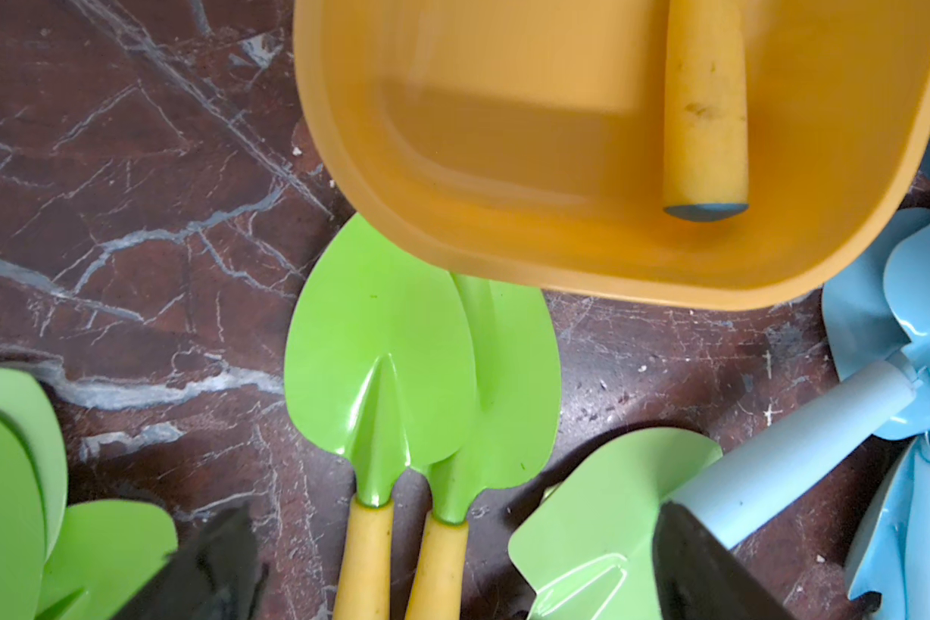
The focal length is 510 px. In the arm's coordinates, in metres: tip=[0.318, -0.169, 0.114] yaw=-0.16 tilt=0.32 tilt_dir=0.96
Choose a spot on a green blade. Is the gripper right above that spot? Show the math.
Green blade: at (381, 352)
Going straight down, the gripper lands at: (415, 342)
Offset right in the picture ≈ -0.012 m
Offset up in the picture ≈ -0.005 m
Picture right, in the arm's axes = (cos(yaw), sin(yaw)) = (cos(-0.16), sin(-0.16)) = (0.987, -0.159)
Picture up, in the arm's axes = (-sin(yaw), cos(yaw)) = (0.159, 0.987)
Move = offset right * picture right + offset up * picture up = -0.012 * (0.987, -0.159) + (-0.005) * (0.159, 0.987) = (-0.013, -0.003) m
New position = tip + move = (0.318, -0.169) + (-0.013, -0.003) = (0.305, -0.172) m
Distance to move = sqrt((-0.013)^2 + (-0.003)^2) = 0.013 m
Lined up (within 0.02 m)? 0.013 < 0.02, so yes
